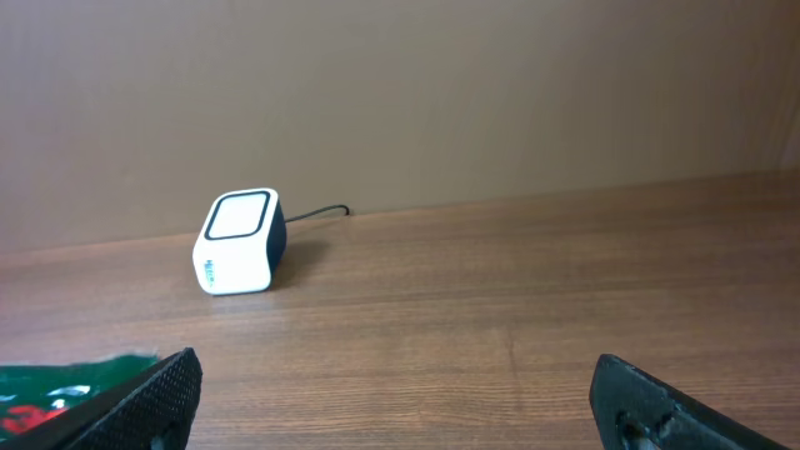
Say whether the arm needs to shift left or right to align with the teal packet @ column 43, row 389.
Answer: For the teal packet @ column 43, row 389, it's left.
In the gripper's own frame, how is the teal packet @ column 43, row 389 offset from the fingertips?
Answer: The gripper should go 0.329 m to the left, 0.223 m down and 0.201 m forward.
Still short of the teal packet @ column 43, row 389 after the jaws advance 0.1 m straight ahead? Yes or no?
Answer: Yes
